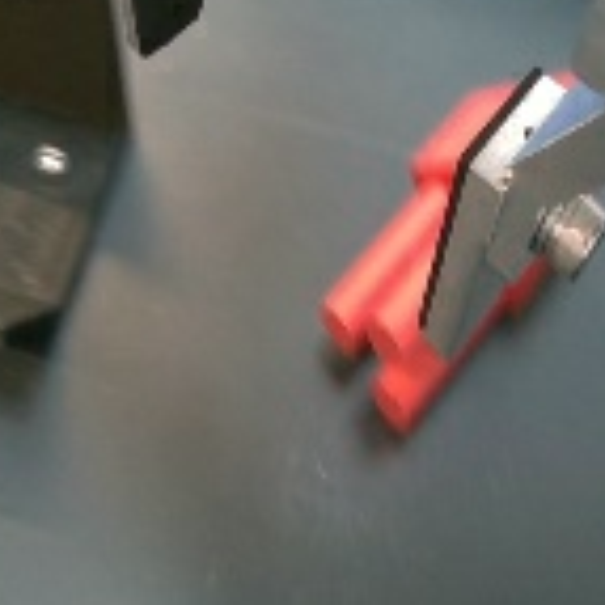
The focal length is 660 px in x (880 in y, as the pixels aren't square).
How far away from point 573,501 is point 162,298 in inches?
6.10

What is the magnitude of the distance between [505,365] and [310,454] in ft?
0.256

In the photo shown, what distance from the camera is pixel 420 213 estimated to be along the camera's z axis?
24.5cm

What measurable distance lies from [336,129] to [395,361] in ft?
0.352

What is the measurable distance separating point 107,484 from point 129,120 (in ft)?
0.390

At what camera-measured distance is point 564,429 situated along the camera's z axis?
24.1 cm

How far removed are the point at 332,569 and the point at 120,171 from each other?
0.487 feet

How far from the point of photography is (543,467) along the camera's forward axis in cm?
23.4

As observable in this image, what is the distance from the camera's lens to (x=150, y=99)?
29.2cm

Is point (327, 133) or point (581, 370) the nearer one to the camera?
point (581, 370)

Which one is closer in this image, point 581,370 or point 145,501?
point 145,501

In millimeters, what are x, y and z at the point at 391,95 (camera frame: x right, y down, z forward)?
(40, -72, 304)

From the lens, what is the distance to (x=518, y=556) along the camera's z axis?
0.221 metres

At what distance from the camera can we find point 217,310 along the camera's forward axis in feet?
0.818

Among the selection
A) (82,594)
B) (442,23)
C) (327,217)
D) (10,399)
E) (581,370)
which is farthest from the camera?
(442,23)

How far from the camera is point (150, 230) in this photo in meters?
0.262

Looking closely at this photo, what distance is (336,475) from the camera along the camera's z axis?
227 millimetres

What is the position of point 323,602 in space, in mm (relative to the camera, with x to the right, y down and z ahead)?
(6, 70, 209)

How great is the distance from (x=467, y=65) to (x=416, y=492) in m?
0.165

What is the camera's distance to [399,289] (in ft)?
0.714

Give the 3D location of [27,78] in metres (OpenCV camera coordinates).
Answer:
(-0.115, -0.070, 0.266)

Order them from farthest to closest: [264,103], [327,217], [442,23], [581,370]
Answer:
[442,23]
[264,103]
[327,217]
[581,370]

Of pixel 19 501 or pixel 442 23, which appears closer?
pixel 19 501
